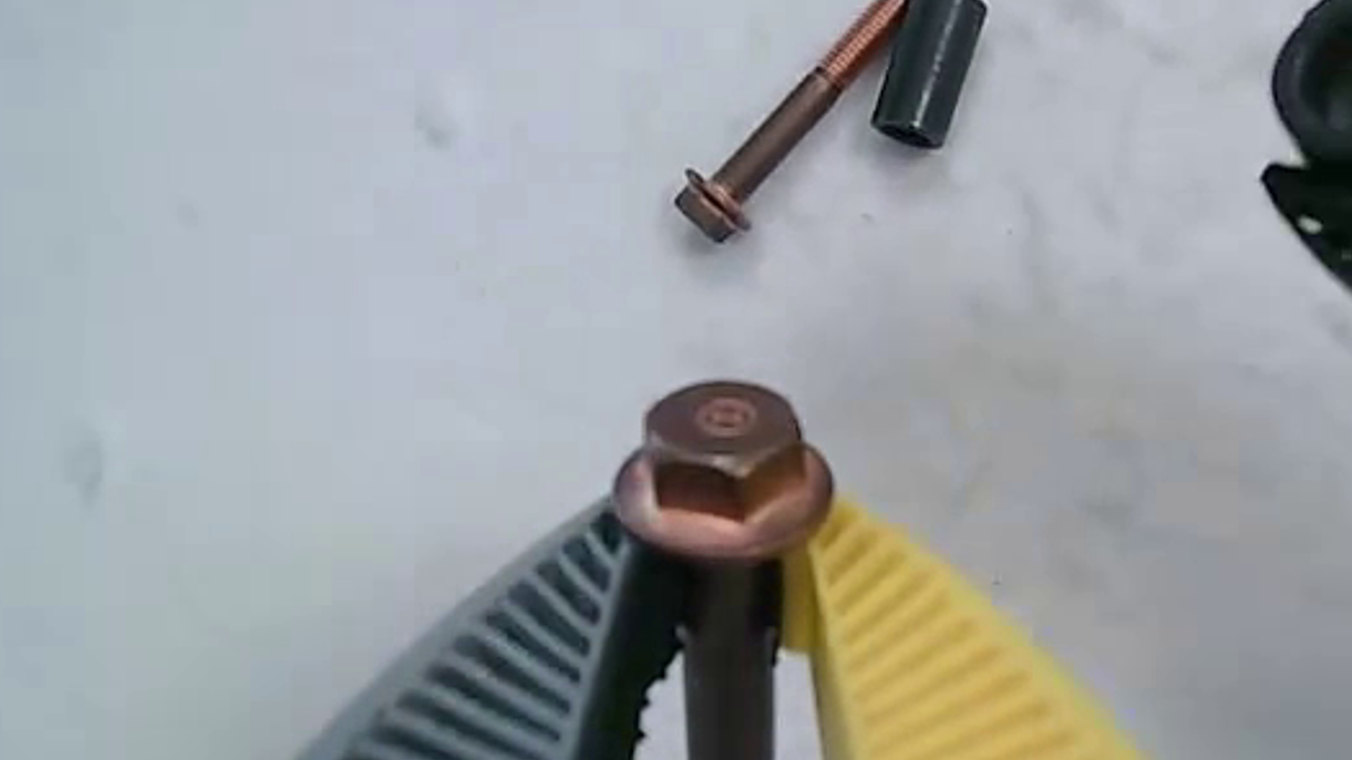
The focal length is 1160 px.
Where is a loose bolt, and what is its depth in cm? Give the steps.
Location: (791, 119)
Endpoints: (694, 222), (907, 9)
Size in the image = sqrt((907 - 694)^2 + (222 - 9)^2) = 301 px
True size ≈ 7.1 cm
Depth = focal length * true size / size in the image = 1160 * 7.1 / 301 = 27.4 cm
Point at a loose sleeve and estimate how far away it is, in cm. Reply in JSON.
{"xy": [933, 60], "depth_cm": 26.4}
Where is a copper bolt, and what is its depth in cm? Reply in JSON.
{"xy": [727, 475], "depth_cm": 11.0}
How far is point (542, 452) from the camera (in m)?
0.292
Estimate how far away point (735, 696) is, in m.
0.123
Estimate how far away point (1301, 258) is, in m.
0.242
